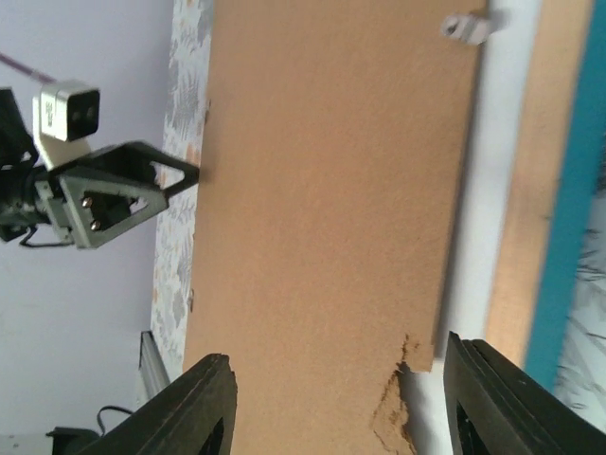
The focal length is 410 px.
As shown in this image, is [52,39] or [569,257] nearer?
[569,257]

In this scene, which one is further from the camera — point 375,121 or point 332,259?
point 332,259

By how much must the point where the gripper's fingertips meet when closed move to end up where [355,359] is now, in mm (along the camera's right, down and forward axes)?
(17, 27, 93)

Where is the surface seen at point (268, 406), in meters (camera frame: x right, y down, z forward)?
(-0.022, 0.115, 0.261)

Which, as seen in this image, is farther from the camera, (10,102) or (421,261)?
(10,102)

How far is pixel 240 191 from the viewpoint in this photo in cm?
32.0

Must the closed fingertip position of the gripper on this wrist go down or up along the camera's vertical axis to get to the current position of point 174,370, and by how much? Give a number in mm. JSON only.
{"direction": "down", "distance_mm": 166}

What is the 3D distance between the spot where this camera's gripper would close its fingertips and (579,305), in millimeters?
74

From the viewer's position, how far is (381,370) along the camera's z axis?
0.17m

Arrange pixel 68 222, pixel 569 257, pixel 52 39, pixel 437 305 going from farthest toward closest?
pixel 52 39, pixel 68 222, pixel 437 305, pixel 569 257

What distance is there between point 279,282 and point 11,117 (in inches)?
11.65

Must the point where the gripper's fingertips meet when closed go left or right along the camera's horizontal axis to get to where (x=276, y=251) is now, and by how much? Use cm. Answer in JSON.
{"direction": "left", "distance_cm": 2.4}

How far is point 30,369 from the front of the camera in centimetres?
75.4

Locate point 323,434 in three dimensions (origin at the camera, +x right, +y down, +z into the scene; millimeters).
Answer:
(11, 106, 206)

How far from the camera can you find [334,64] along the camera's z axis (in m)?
0.21

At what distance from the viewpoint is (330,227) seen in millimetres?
209

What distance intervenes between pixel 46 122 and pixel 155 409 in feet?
1.11

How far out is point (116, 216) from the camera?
0.37m

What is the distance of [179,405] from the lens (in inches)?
2.70

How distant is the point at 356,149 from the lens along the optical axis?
0.631ft

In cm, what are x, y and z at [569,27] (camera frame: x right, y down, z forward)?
(7.1, -5.4, 10.4)

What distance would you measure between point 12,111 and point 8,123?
0.01 m

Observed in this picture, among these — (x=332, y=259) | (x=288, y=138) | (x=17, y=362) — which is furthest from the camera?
(x=17, y=362)

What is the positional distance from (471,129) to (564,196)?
49 millimetres

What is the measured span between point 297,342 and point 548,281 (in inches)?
5.96

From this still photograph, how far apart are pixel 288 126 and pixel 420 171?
119mm

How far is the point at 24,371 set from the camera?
0.75m
